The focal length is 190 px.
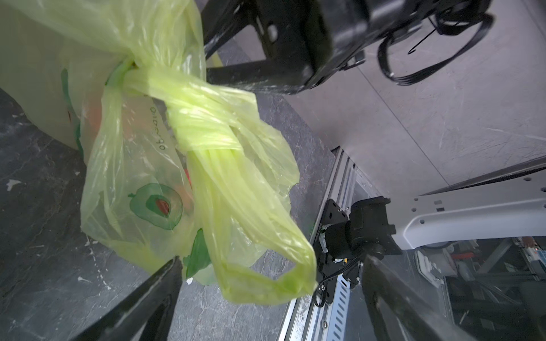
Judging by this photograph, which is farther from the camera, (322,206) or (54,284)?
(322,206)

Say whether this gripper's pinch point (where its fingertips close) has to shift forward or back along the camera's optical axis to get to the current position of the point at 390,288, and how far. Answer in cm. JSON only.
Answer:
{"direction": "back", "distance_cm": 2.2}

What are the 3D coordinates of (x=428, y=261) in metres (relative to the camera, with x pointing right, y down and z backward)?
(0.528, 0.312, -0.643)

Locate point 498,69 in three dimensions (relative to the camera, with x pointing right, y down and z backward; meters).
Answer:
(0.458, -0.177, -0.385)

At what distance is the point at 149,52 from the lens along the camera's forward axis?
8.6 cm

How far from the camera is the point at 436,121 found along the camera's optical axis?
0.479 metres

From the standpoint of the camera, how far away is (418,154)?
21.25 inches

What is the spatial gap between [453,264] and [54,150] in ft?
3.491

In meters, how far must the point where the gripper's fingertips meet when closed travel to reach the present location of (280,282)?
0.007

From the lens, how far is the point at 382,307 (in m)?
0.081

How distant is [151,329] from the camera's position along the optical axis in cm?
7.8

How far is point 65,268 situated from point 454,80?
2.309 feet

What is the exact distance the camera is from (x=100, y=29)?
0.262 feet

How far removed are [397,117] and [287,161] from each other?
1.627 feet

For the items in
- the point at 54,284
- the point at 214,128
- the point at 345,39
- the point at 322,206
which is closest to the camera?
the point at 345,39

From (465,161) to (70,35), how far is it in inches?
28.74

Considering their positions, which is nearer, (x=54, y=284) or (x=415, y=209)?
(x=54, y=284)

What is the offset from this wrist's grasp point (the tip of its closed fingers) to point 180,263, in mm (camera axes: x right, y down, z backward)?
(-46, -3, 0)

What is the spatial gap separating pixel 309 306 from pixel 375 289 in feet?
1.004

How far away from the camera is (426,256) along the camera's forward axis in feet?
2.129

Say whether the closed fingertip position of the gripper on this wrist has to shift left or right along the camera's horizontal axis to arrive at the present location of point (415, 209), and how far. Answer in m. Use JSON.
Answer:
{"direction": "right", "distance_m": 0.204}

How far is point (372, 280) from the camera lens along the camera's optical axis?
0.085 metres

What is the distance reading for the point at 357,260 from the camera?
0.323m

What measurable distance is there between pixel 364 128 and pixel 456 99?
7.93 inches

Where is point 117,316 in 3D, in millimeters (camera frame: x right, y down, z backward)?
(-49, 46, -61)

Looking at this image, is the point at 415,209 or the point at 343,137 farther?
the point at 343,137

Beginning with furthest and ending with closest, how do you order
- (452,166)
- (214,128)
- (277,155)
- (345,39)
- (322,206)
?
(452,166), (322,206), (277,155), (214,128), (345,39)
